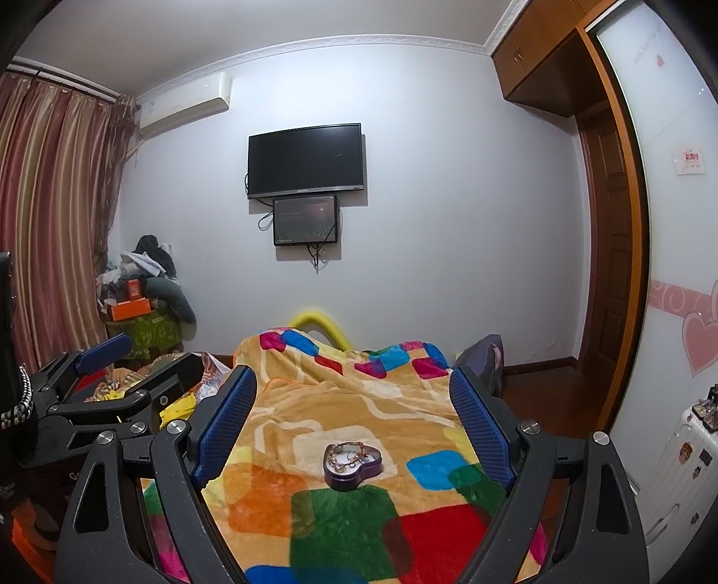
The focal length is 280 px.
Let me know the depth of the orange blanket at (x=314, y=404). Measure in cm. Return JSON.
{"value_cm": 59.1}
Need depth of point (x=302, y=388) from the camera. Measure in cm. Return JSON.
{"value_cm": 73.9}
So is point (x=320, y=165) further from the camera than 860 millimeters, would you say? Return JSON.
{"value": true}
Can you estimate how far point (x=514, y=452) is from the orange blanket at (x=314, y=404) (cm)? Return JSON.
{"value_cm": 56.5}
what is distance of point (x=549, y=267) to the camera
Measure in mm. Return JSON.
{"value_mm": 1609}
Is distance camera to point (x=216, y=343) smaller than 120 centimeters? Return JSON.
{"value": false}
